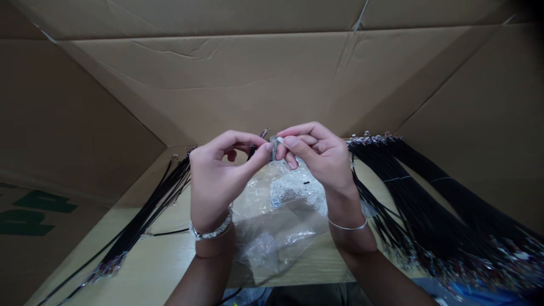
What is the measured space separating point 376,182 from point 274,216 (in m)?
0.37

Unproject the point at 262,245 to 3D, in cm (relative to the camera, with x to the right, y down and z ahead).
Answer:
(-1.9, 26.8, 29.4)

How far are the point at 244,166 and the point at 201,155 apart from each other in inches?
1.65

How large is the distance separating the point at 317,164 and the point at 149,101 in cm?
59.6

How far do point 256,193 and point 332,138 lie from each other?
34.9cm

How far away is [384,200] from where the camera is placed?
390 mm

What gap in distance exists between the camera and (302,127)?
0.15 m

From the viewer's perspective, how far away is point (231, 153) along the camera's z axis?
0.608 ft

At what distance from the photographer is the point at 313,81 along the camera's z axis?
1.393 feet

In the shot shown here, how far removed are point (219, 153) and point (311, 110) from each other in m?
0.50

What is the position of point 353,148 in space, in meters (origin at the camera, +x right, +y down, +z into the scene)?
(0.341, -0.029, 0.547)

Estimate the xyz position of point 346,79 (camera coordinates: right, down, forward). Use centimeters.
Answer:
(24.3, -31.7, 42.6)

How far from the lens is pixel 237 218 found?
360mm

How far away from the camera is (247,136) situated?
144 mm

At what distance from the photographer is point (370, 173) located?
1.574ft

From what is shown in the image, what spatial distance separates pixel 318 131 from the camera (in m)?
0.15

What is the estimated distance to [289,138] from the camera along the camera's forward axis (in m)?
0.15

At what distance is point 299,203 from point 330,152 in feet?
1.02
